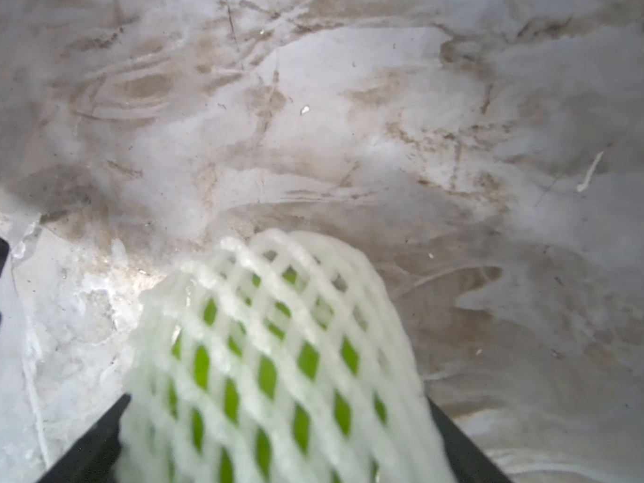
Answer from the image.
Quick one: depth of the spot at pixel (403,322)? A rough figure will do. The camera sees the spot at pixel (403,322) at a depth of 14 cm.
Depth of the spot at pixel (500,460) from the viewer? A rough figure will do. The range from the camera to the spot at pixel (500,460) is 14 cm.
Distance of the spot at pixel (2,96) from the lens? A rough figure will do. Relative to the camera, the spot at pixel (2,96) sits at a depth of 13 cm.
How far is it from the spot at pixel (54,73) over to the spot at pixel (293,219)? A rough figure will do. Between the spot at pixel (54,73) and the spot at pixel (293,219), the distance is 13 cm.
